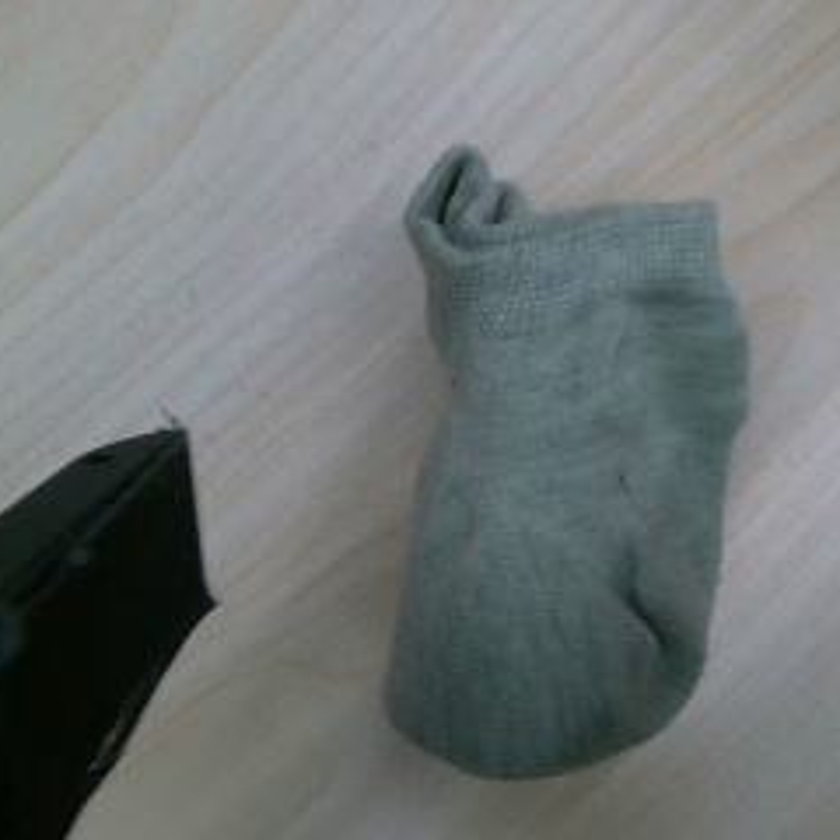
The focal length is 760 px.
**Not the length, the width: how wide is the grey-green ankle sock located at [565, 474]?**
Approx. 1.9 in

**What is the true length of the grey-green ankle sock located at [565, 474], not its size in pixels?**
Approx. 3.1 in

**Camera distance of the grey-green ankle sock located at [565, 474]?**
Approx. 4.3 in

